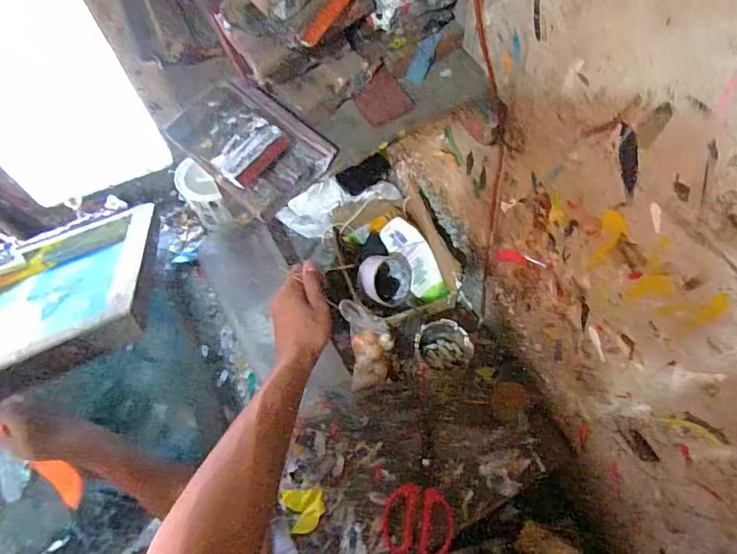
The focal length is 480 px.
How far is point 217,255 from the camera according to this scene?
0.873 meters

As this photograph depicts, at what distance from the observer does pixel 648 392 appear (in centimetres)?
46.8

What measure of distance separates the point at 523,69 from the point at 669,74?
0.160 m

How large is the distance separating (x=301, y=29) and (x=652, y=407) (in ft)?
1.645

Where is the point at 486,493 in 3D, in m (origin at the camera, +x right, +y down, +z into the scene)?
(0.168, 0.306, 0.668)

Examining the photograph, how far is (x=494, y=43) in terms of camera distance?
46.2cm

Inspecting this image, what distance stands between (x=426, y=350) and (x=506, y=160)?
13.23 inches

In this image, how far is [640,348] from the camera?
45.4 centimetres

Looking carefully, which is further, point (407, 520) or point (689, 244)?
point (407, 520)

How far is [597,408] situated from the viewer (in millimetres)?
581

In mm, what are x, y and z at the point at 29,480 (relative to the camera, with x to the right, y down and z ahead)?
(-481, 291, 750)

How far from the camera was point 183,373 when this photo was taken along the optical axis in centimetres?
84.2

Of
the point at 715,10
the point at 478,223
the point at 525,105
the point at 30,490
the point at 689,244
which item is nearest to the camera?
the point at 715,10

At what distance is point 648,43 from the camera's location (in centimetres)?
30.3

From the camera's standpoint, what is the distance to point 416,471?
696 mm

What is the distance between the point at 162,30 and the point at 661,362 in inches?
23.81

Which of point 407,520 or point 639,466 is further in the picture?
point 407,520

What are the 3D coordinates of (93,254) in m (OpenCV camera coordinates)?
(-0.455, -0.039, 0.856)

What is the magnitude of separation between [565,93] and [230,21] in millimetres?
310

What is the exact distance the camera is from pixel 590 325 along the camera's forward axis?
0.516 m

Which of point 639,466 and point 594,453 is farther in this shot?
point 594,453

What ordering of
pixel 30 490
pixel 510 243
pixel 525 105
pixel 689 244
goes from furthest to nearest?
pixel 30 490, pixel 510 243, pixel 525 105, pixel 689 244

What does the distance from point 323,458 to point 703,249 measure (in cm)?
57.2
